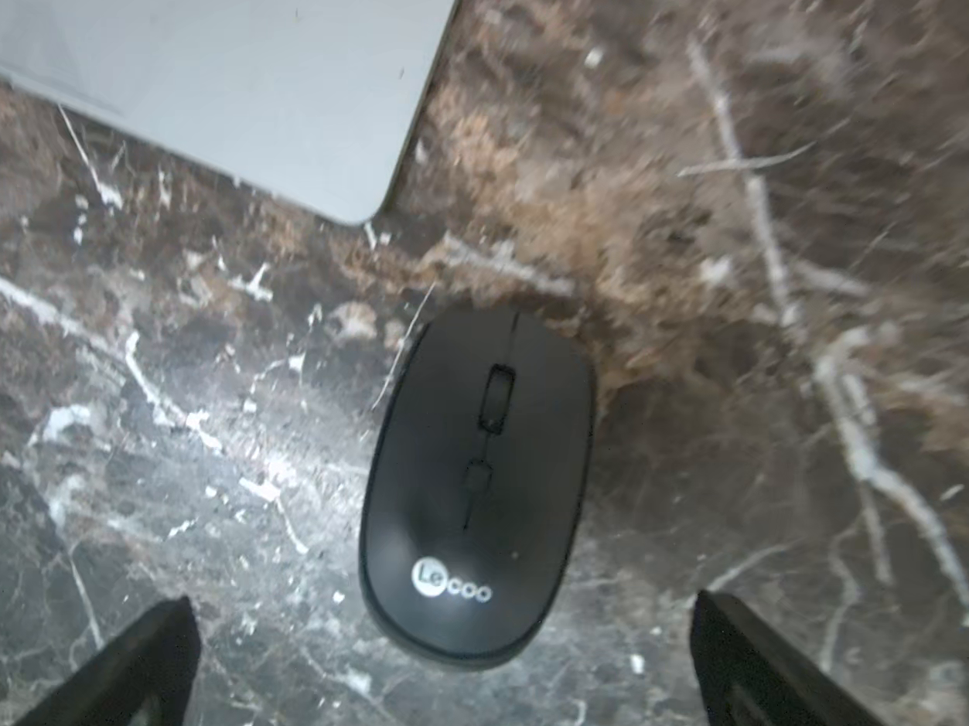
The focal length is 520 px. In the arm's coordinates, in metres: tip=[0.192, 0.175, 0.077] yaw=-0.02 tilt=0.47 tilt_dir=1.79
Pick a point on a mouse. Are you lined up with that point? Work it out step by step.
Mouse: at (476, 488)
Where the gripper would land: (466, 535)
Offset right in the picture: about 0.003 m
Offset up in the picture: about 0.011 m
Picture right, in the arm's axes = (cos(yaw), sin(yaw)) = (cos(-0.02), sin(-0.02)) = (1.000, -0.020)
Picture up, in the arm's axes = (-sin(yaw), cos(yaw)) = (0.020, 1.000)
Move = offset right * picture right + offset up * picture up = 0.003 * (1.000, -0.020) + 0.011 * (0.020, 1.000) = (0.003, 0.011) m
Goal = tip + move = (0.192, 0.175) + (0.003, 0.011) = (0.195, 0.186) m
Distance to move = sqrt(0.003^2 + 0.011^2) = 0.011 m
Lined up (within 0.02 m)? 0.011 < 0.02, so yes
